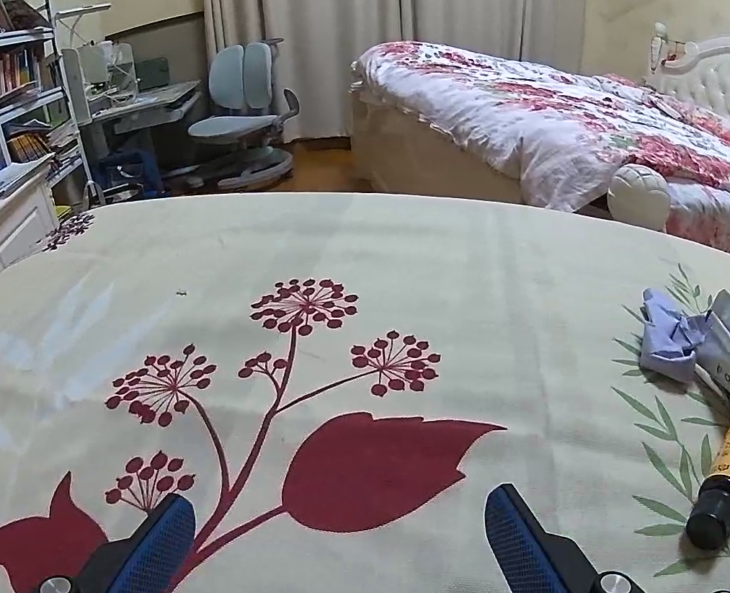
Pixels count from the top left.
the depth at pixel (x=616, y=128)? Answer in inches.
26.6 inches.
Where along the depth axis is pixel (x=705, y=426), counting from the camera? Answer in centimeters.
16.0 centimeters.
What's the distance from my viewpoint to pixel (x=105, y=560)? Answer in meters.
0.070 meters.
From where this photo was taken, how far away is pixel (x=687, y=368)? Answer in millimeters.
179 millimeters.
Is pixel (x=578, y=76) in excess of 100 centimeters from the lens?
Yep.
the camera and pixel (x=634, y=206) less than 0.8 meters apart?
Yep.
